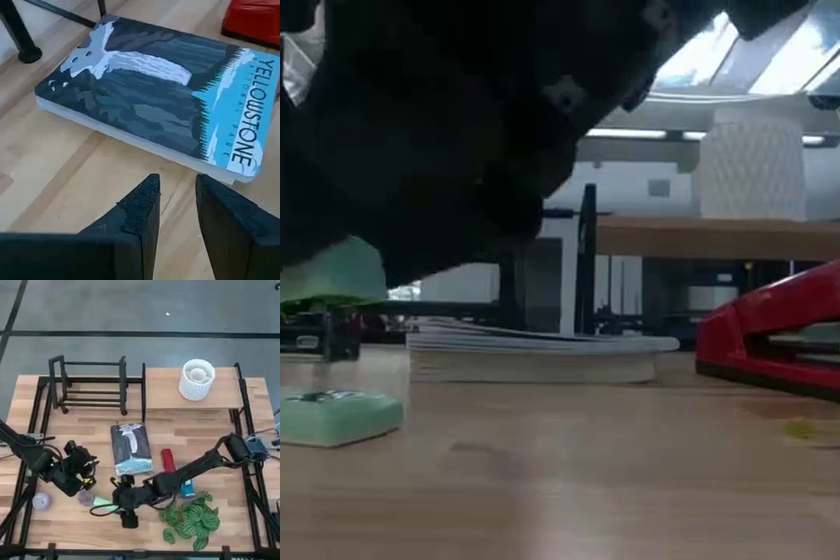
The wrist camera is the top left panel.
Query: Assess if pixel [67, 23] is at a larger distance from the camera than the Yellowstone book at pixel [161, 101].
a: Yes
b: No
Result: a: Yes
Query: Assess if pixel [247, 24] is at a larger distance from the camera than pixel [169, 109].
a: No
b: Yes
Result: b: Yes
Query: Assess if pixel [259, 122] is at a larger distance from the camera than pixel [98, 17].
a: No
b: Yes
Result: a: No
